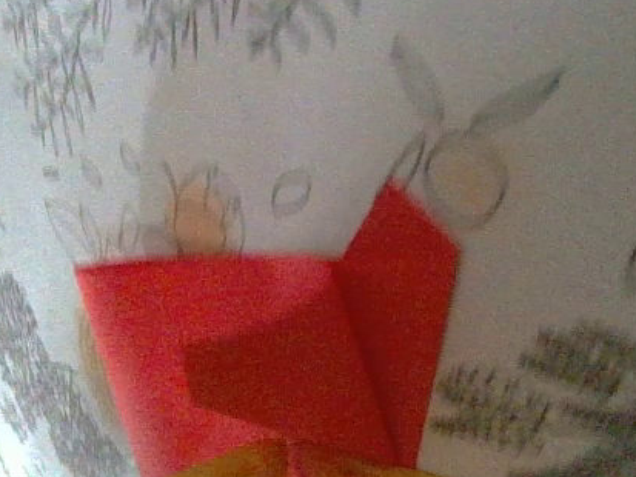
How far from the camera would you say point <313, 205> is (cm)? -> 7.8cm
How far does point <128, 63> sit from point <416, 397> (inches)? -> 2.7in
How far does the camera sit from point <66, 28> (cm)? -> 10.8cm
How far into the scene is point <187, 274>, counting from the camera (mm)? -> 99mm
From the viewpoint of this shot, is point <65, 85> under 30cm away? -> Yes
